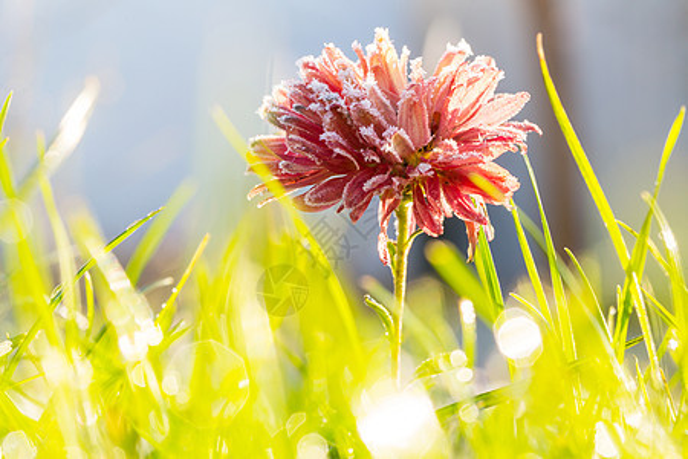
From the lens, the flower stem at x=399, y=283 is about 15.9 centimetres away.
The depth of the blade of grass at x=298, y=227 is 17.3 centimetres.
